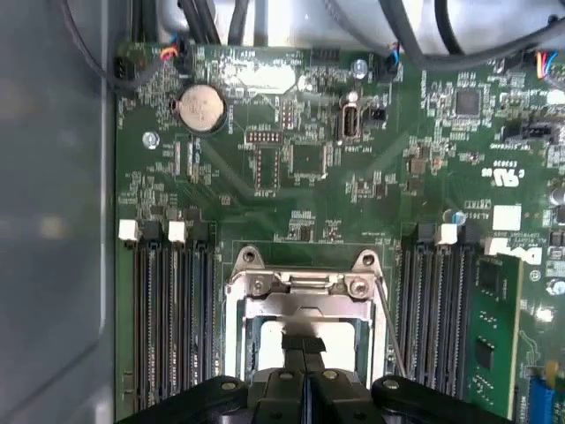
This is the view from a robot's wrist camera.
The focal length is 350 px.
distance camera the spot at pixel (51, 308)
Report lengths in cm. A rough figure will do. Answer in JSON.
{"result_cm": 12}
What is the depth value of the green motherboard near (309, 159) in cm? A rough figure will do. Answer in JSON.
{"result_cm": 16}
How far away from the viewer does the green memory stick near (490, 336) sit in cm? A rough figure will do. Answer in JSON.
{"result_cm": 15}
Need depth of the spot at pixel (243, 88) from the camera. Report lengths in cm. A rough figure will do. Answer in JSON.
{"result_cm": 16}
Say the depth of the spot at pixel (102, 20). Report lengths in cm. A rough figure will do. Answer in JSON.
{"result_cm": 15}
